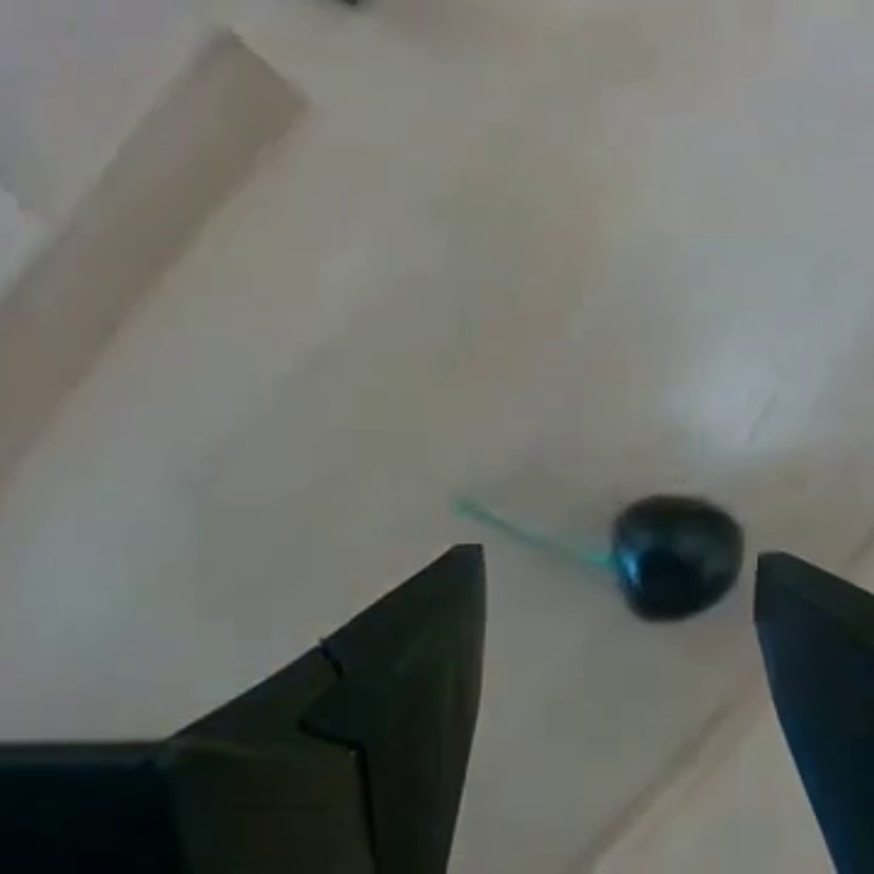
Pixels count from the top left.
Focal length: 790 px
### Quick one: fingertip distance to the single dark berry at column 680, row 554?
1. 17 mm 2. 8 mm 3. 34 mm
3

